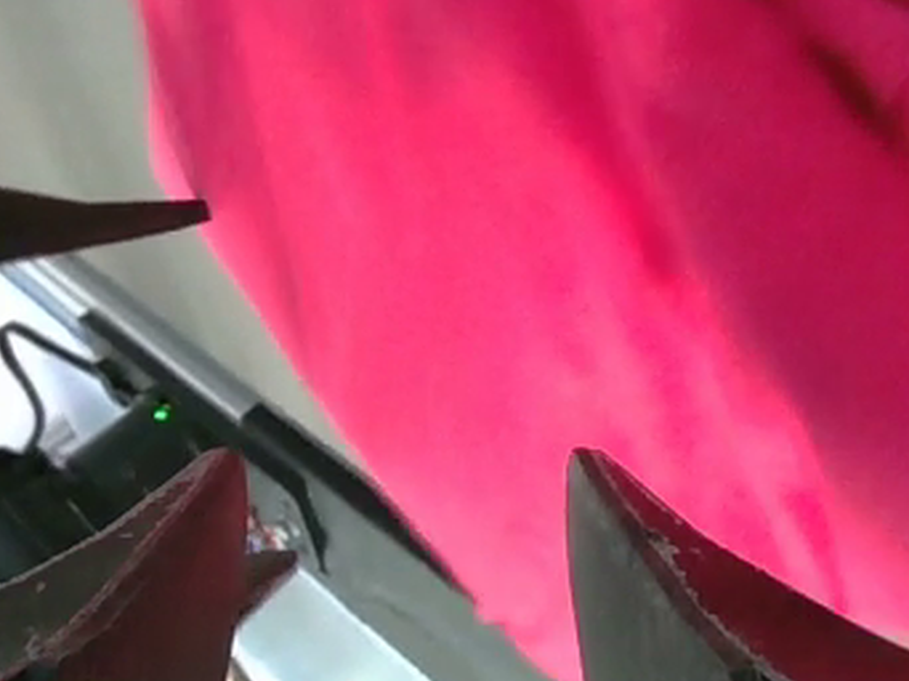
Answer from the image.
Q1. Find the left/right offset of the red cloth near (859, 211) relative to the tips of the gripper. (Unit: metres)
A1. 0.060 metres to the right

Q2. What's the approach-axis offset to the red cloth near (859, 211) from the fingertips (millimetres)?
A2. 18 millimetres

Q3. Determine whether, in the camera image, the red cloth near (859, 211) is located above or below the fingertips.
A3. above

